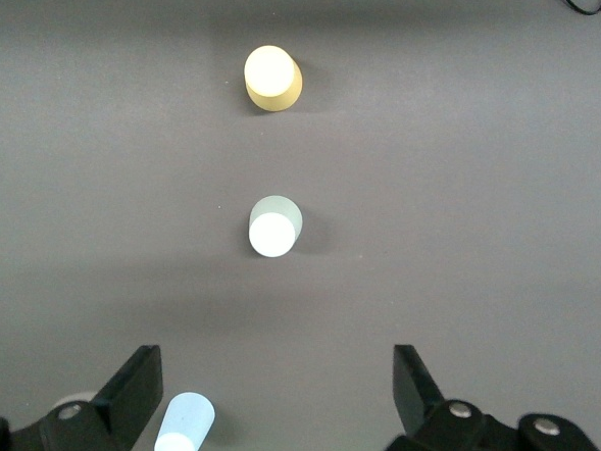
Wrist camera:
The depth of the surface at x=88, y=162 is 0.553 meters.
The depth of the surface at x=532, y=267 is 0.582 meters.
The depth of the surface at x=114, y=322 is 0.602 meters.
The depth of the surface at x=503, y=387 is 0.622 meters.
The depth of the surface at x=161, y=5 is 0.511 meters.
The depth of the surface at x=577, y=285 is 0.587 meters.
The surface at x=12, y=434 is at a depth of 0.104 meters.
